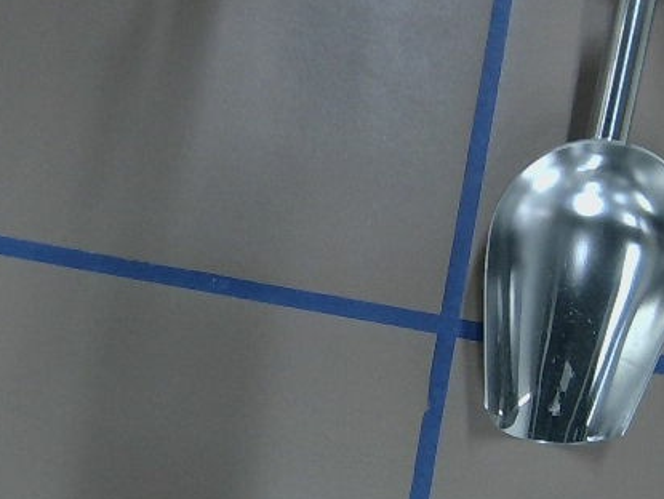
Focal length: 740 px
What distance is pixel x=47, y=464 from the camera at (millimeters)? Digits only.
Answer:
365
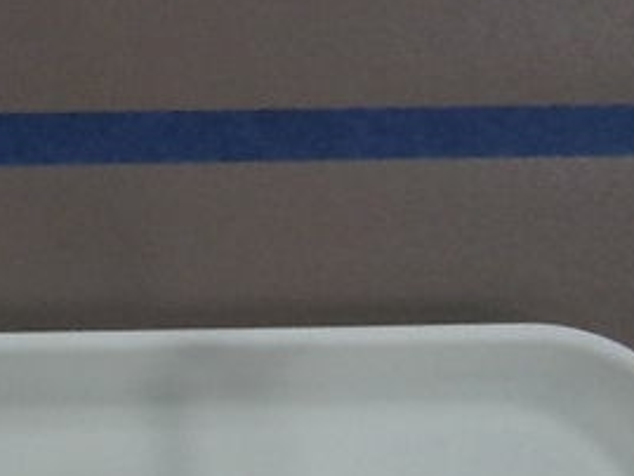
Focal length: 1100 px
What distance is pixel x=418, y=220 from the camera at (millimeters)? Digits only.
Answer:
199
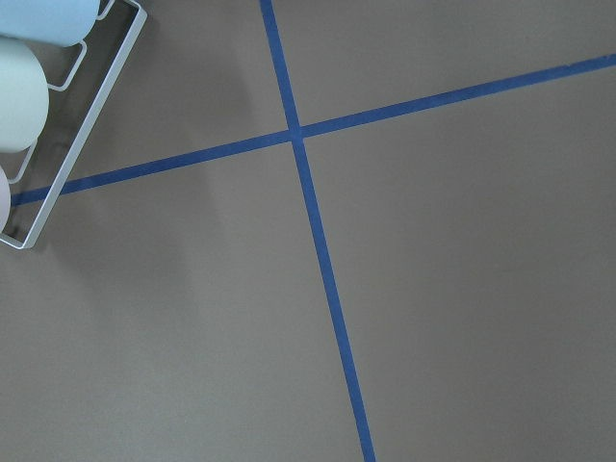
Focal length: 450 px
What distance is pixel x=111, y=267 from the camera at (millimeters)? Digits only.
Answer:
389
